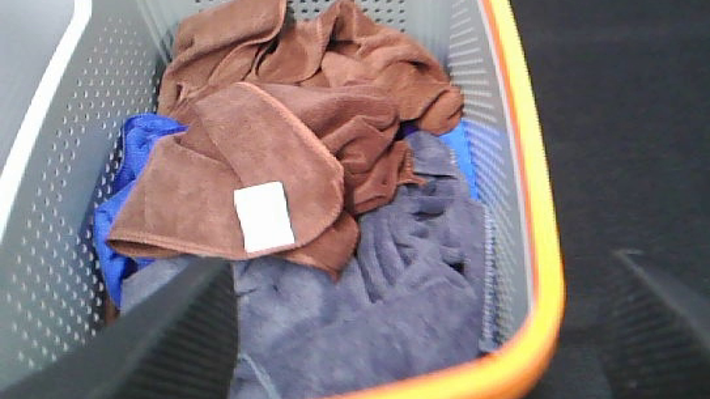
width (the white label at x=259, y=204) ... 26 millimetres
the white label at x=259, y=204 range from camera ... 358 millimetres
